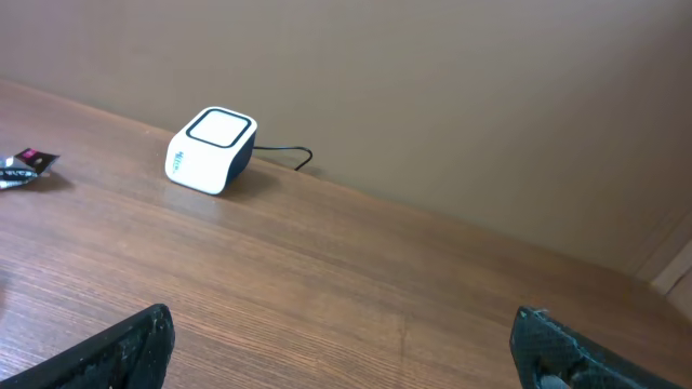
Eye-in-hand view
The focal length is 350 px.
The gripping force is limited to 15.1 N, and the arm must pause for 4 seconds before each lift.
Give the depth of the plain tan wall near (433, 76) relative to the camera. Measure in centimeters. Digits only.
55.9
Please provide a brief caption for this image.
Gripper facing a mostly bare wooden surface
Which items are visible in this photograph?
White device, black cable, shiny wrapper, wooden surface, wall, gripper fingers
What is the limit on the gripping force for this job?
The gripping force is limited to 15.1 N.
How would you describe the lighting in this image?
Dim and uneven, with soft shadows
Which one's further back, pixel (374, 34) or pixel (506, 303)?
pixel (374, 34)
